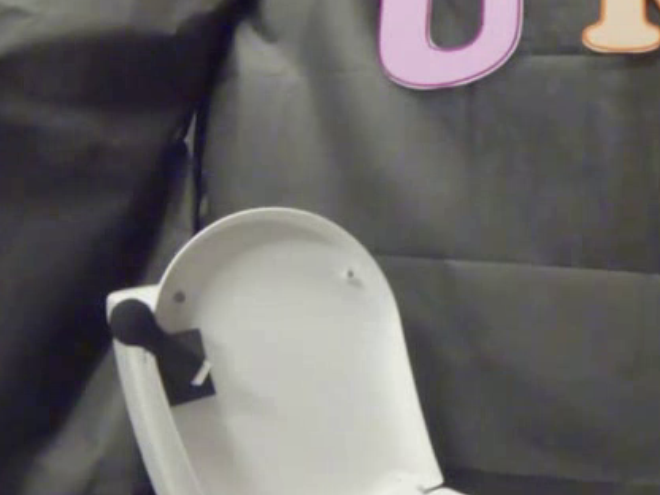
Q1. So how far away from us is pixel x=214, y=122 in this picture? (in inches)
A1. 40.8

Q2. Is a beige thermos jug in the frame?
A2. no

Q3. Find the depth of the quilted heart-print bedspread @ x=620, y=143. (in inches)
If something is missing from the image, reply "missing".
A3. missing

